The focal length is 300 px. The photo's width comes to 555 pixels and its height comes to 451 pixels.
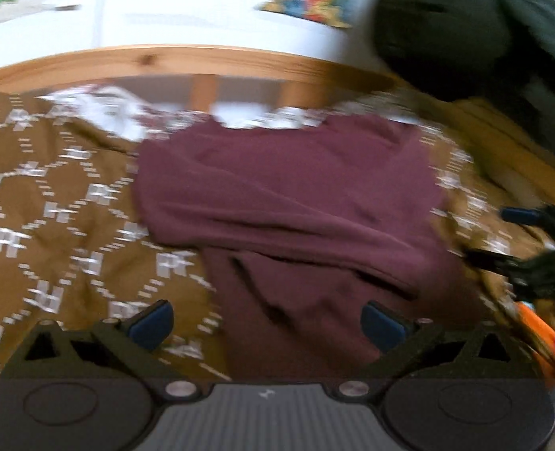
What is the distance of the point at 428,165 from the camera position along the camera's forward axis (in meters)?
0.428

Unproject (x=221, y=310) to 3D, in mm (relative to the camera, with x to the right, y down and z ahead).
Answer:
(-49, 74, 248)

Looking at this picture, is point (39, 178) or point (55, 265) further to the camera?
point (39, 178)

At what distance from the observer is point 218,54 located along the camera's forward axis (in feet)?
1.478

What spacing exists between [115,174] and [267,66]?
1.144 ft

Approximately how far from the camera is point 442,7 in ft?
0.975

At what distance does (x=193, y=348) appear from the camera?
223 millimetres

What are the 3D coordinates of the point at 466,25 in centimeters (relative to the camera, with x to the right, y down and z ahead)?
(28.9, -30.5, 30.0)

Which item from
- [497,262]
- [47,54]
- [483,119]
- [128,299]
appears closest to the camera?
[497,262]

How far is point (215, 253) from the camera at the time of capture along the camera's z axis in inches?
11.26

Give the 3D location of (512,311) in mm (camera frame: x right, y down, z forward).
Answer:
(303, 107, 277)

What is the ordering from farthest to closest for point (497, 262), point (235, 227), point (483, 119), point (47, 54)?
point (483, 119) → point (47, 54) → point (235, 227) → point (497, 262)

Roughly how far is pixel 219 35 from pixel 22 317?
0.557 meters

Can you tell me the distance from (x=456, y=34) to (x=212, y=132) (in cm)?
42.2

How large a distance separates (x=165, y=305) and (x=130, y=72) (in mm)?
449

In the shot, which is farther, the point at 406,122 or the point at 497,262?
the point at 406,122

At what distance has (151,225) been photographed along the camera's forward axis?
0.942 feet

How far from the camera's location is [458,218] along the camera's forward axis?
38.1 centimetres

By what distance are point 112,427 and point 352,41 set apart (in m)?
0.776

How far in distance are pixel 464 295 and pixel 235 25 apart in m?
0.602

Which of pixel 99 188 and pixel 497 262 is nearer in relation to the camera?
pixel 497 262

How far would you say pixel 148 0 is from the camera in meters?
0.381

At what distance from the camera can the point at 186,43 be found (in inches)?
16.62
